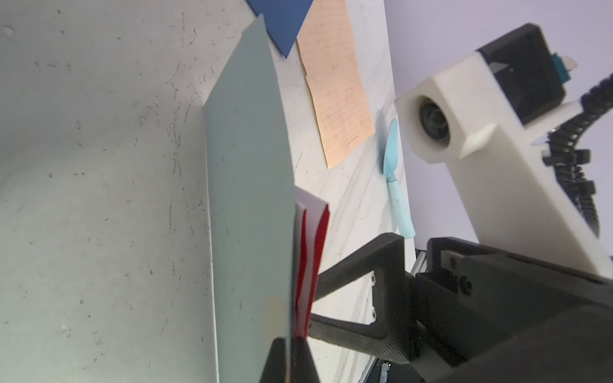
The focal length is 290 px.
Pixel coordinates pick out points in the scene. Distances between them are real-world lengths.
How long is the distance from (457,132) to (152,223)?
0.176 m

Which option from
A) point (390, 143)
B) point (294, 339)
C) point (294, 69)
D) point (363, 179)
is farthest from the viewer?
point (390, 143)

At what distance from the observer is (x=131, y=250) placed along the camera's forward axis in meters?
0.172

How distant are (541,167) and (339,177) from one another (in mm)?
282

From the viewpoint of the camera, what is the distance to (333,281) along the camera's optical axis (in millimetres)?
158

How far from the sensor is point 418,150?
0.133m

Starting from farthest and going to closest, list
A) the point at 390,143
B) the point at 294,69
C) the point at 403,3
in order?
the point at 403,3, the point at 390,143, the point at 294,69

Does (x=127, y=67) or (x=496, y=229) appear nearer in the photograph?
(x=496, y=229)

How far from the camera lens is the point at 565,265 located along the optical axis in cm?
10.6

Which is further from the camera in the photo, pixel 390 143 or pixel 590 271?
pixel 390 143

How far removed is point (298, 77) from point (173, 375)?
0.902 feet

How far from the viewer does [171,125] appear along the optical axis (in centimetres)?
19.4

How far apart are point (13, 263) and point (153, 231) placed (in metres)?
0.067

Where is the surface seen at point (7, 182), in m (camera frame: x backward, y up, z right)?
(-0.127, 0.004, -0.139)

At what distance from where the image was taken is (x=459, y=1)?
0.515 meters

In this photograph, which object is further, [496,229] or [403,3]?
[403,3]

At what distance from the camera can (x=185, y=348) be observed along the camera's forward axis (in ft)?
0.658

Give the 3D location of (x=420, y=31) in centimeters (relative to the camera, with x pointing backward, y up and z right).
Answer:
(-55.8, 28.3, 21.4)

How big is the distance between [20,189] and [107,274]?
0.193 ft

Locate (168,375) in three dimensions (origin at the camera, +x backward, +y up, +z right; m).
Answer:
(-0.190, -0.116, -0.093)

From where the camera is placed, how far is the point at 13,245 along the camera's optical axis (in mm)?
129

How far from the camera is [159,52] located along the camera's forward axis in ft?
0.615

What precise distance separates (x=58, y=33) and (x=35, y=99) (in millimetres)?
36
